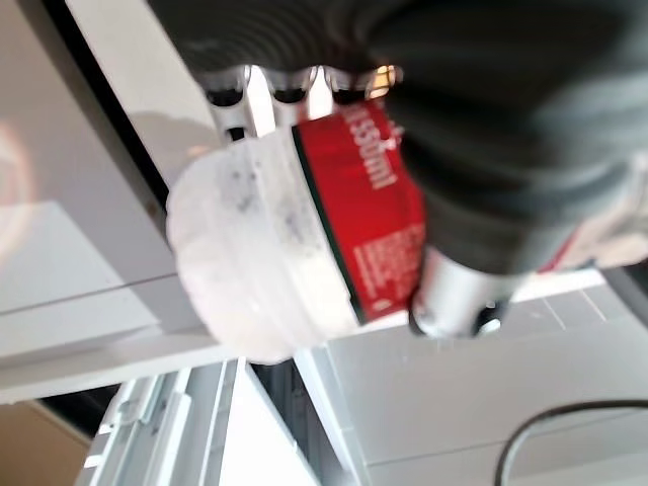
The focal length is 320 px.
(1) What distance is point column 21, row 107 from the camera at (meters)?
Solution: 0.144
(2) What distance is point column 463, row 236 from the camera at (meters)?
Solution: 0.064
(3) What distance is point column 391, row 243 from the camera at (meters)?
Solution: 0.079
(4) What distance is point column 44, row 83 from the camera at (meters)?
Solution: 0.140
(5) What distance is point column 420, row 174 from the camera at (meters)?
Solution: 0.062
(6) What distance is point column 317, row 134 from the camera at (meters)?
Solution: 0.081
